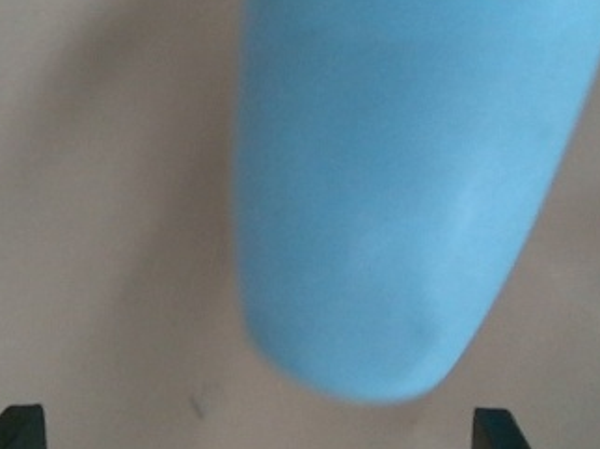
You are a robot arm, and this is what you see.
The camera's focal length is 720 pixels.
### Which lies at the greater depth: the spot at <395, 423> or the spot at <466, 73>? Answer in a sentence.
The spot at <395, 423> is further away.

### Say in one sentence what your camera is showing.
A blurry close-up shows a smooth, light-blue, cup-like object over a plain beige-brown surface, with two dark gripper tips at the bottom corners.

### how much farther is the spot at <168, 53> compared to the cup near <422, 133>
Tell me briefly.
Close to 36 cm.

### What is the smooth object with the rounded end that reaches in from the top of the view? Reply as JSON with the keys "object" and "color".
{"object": "possibly a cup, though it is too close and blurry to be sure", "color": "light blue"}

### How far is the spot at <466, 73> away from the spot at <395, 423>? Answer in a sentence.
I'd say 50 cm.

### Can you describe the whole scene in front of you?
A large light-blue object with a rounded lower end, perhaps a cup, comes in from the top edge and fills much of the middle and right of the view. Behind it is a plain beige-brown surface with soft shadows on the left and a small dark mark near the bottom. The dark tips of my gripper show at the bottom, one in the left corner and one toward the right.

